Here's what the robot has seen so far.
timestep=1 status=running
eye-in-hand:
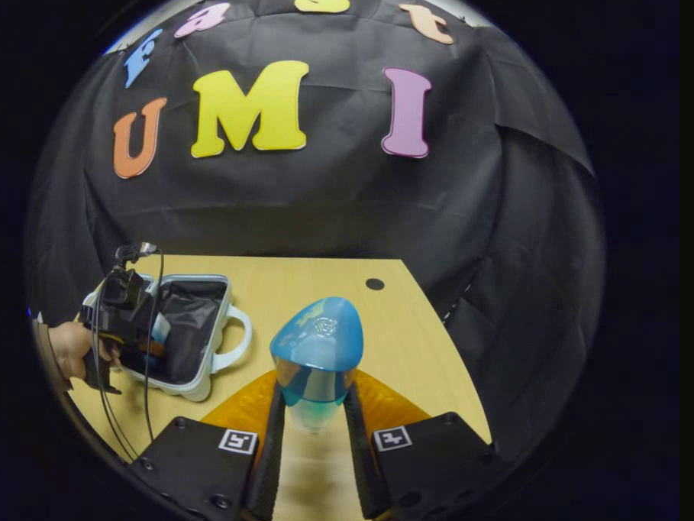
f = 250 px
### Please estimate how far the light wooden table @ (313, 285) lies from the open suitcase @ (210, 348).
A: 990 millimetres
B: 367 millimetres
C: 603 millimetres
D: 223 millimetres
B

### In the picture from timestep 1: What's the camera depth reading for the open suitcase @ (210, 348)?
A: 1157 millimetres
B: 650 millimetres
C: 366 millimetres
C

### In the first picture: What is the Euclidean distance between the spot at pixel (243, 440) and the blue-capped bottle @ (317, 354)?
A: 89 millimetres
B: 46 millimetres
B

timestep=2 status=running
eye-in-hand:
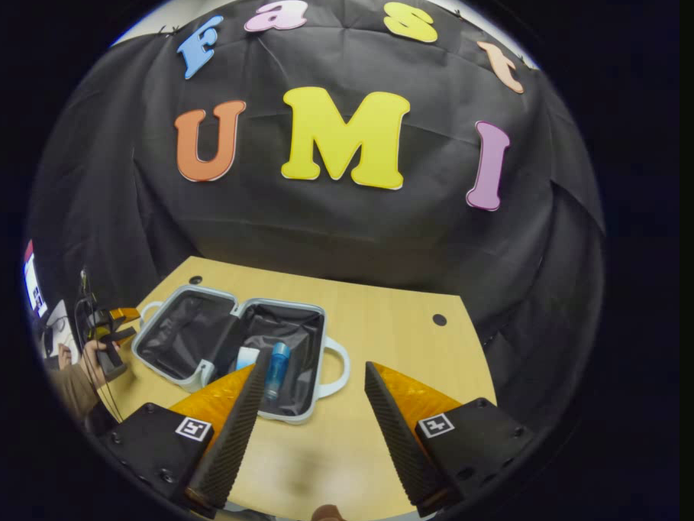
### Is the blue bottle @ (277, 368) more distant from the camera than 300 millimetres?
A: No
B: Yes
B

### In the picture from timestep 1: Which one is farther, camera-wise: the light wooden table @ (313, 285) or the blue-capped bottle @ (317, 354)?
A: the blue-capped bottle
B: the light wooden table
B

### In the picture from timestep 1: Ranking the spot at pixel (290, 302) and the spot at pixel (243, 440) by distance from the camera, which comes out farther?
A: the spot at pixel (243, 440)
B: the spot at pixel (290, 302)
B

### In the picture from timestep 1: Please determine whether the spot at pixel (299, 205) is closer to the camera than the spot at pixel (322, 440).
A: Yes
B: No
B

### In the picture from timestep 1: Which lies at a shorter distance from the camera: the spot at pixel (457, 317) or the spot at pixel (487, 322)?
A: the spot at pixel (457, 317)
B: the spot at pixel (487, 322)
B

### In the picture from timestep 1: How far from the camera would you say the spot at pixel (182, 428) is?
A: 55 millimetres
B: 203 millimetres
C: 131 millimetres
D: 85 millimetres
A

